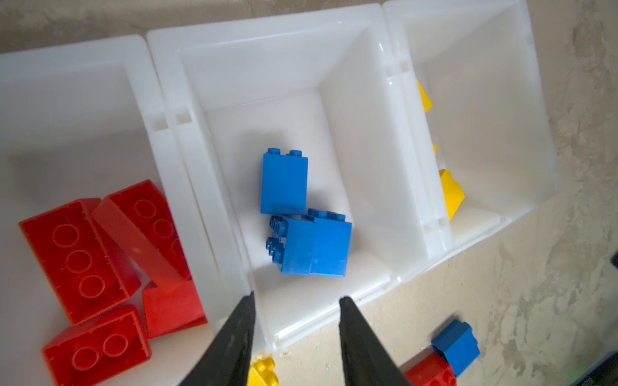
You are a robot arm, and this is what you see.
Sweeping the gripper from the image's left edge toward its right edge, which object does it meet first, the blue brick at <310, 242> or the slim red lego at <88, 270>? The slim red lego
Starting your eye at the blue lego at <284, 169> in the image and moving it to the slim red lego at <88, 270>, does your gaze move right or left? Left
With pixel rows counted downward from the top edge, which has the smaller row number, the blue lego at <284, 169> or the blue brick at <310, 242>? The blue lego
